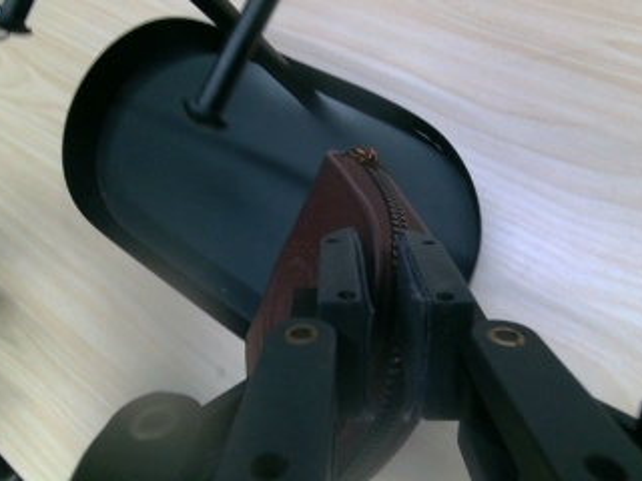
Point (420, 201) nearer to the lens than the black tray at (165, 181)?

yes

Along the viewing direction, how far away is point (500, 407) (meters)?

0.06 meters

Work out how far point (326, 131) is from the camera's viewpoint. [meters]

0.27 meters

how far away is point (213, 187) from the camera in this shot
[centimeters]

30 centimeters

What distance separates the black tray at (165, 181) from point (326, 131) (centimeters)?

12 centimeters

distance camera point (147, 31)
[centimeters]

30 centimeters

